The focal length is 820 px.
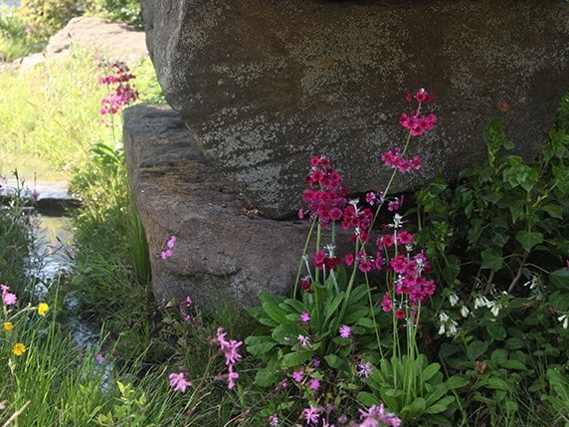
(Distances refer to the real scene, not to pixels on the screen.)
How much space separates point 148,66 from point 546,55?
5.01m

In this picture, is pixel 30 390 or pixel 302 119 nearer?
pixel 30 390

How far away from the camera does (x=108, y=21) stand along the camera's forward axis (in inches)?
432

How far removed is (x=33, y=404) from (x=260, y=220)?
1.29m

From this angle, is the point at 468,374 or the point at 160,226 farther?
the point at 160,226

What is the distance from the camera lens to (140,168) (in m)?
3.88

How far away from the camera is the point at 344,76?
3.25 metres

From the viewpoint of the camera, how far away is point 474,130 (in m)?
3.37

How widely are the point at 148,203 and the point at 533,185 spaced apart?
1568mm

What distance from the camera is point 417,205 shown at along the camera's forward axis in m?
3.24

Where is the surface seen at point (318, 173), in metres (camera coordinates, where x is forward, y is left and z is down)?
(2.90, -0.12, -0.14)

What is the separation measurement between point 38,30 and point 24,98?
241 inches

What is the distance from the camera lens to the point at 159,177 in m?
3.75

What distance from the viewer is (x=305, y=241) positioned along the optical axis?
3.23m

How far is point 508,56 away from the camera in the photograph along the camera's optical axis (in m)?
3.31

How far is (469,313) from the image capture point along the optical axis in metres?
2.79

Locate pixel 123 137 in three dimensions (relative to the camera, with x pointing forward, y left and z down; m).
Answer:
(4.53, 0.90, -0.42)

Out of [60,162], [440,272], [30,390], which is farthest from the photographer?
[60,162]

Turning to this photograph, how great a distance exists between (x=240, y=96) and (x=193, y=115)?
20 centimetres

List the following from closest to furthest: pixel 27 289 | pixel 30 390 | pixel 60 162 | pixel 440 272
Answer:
pixel 30 390, pixel 440 272, pixel 27 289, pixel 60 162

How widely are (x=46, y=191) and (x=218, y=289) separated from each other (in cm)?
284

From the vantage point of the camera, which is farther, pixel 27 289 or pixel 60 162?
pixel 60 162

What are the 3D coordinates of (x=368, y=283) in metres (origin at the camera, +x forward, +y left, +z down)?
(3.12, -0.31, 0.26)
